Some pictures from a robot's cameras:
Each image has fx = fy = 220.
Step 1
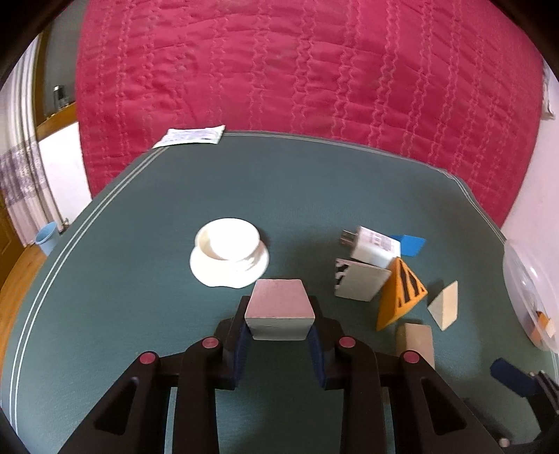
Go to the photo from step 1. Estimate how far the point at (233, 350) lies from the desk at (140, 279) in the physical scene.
126 millimeters
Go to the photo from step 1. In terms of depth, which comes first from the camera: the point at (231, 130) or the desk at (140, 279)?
the desk at (140, 279)
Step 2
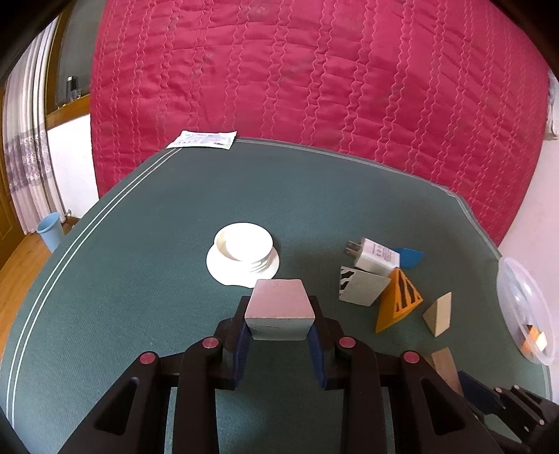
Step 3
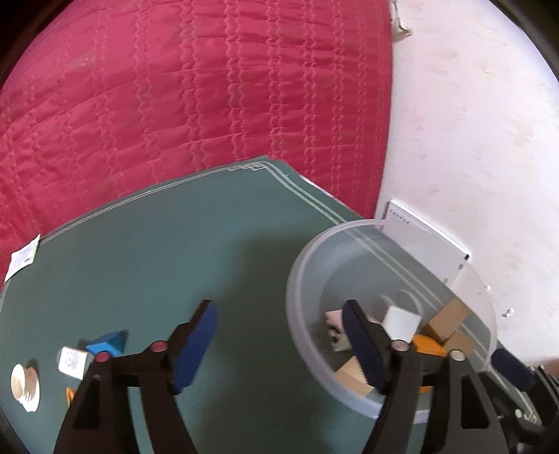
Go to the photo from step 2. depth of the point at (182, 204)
246 millimeters
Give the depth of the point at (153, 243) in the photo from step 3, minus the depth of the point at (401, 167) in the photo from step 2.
-232 millimeters
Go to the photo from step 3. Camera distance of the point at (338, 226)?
230 millimeters
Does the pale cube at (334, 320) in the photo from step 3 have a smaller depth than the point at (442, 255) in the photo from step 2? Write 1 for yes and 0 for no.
1
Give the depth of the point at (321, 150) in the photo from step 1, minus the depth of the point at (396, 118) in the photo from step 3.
-229 millimeters
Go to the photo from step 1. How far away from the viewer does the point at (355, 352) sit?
70 millimeters
